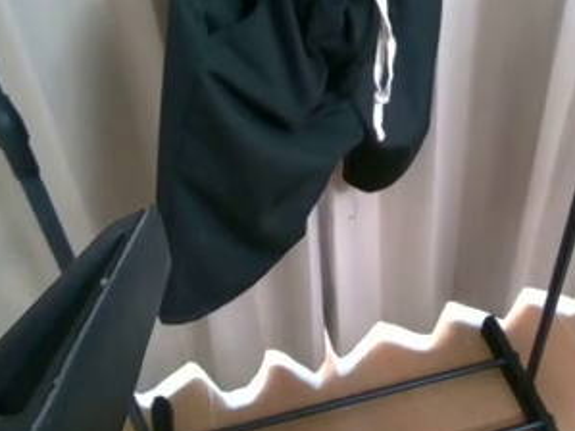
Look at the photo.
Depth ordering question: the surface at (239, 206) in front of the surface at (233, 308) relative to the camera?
yes

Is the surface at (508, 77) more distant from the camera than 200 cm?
no

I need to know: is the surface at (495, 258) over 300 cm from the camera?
no

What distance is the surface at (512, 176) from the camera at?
That's 115.9 cm.

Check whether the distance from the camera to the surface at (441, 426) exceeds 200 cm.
no

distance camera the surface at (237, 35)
About 52.7 cm.

